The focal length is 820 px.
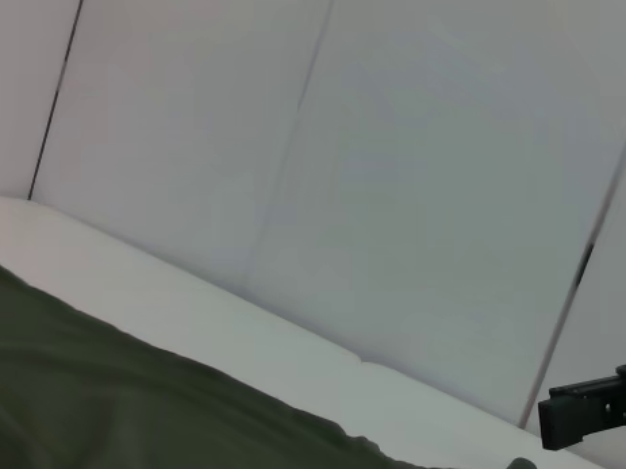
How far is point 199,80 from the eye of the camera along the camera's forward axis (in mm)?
1097

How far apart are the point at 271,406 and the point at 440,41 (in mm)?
495

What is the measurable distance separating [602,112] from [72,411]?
1.957 ft

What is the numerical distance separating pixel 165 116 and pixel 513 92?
0.472m

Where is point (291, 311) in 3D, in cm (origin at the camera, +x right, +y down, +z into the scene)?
(-2.7, 9.5, 101.2)

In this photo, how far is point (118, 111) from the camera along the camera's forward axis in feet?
3.800

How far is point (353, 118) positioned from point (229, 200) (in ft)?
0.657

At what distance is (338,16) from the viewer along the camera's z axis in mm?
1002

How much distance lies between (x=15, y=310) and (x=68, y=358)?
0.107 m

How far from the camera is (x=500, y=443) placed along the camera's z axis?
773mm

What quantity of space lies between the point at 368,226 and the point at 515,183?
0.180 m

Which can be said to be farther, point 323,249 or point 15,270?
point 323,249

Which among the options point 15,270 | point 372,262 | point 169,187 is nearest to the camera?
point 15,270

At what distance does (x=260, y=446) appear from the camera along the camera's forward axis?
557 millimetres

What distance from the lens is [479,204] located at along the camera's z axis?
2.957ft

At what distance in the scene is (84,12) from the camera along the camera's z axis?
118.6 centimetres

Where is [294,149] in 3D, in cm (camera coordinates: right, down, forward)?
(-2.3, -10.5, 102.4)

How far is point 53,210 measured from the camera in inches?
47.10

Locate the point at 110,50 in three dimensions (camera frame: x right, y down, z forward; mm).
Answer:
(-280, -254, 1166)

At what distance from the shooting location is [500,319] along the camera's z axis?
0.880 metres

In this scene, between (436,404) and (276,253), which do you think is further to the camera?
(276,253)

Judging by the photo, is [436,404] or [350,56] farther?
[350,56]

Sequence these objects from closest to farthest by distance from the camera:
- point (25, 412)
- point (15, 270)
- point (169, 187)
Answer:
point (25, 412)
point (15, 270)
point (169, 187)
